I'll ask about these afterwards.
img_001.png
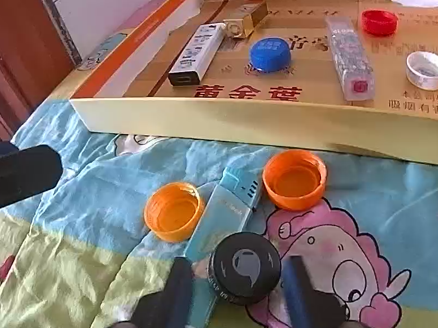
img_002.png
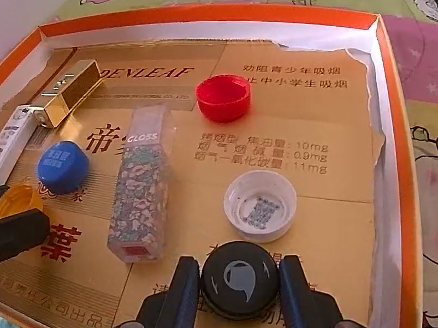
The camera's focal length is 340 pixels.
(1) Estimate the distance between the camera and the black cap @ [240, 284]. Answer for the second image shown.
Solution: roughly 11.6 cm
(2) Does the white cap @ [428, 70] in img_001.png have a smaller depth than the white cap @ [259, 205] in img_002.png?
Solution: no
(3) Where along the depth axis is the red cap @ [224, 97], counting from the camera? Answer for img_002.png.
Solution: roughly 18.6 cm
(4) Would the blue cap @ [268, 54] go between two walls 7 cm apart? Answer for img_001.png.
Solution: yes
